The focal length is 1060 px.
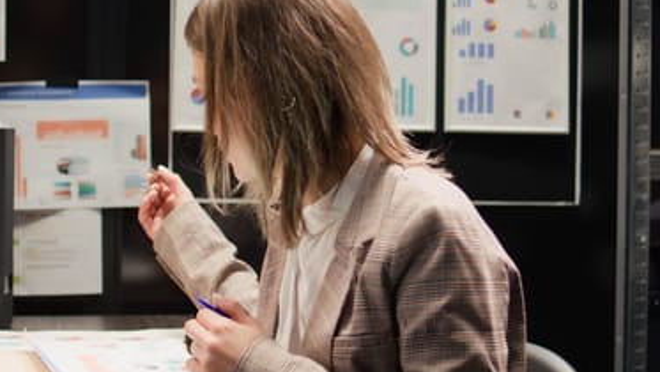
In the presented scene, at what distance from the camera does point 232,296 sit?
1572 mm

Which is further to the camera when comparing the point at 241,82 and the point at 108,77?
the point at 108,77

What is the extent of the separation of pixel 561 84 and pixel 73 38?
3.35 feet

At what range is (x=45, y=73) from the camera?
6.84 ft

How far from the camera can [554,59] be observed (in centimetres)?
226

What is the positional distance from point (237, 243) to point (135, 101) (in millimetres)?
356

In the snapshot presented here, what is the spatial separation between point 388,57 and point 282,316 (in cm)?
98

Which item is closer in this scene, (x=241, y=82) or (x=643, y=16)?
(x=241, y=82)

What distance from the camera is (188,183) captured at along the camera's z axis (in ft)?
7.06

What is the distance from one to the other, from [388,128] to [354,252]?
16 cm

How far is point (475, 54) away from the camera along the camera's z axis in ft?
7.35

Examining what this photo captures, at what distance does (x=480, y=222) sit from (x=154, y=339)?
589 millimetres

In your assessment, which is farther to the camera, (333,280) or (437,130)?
(437,130)

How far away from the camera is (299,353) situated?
1.24 metres

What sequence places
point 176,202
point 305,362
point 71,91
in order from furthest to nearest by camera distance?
1. point 71,91
2. point 176,202
3. point 305,362

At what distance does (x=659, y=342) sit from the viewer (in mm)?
2278

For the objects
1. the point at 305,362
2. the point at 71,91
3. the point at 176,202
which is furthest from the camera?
the point at 71,91

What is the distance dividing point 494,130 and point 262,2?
1.11m

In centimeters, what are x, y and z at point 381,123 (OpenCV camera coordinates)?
(6, -7, 124)

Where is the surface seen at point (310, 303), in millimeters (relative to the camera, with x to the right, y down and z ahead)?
(-23, 140, 1264)

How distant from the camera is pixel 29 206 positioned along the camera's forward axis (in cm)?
207

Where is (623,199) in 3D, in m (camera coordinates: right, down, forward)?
(0.61, 0.03, 2.23)

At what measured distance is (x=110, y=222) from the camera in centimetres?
212
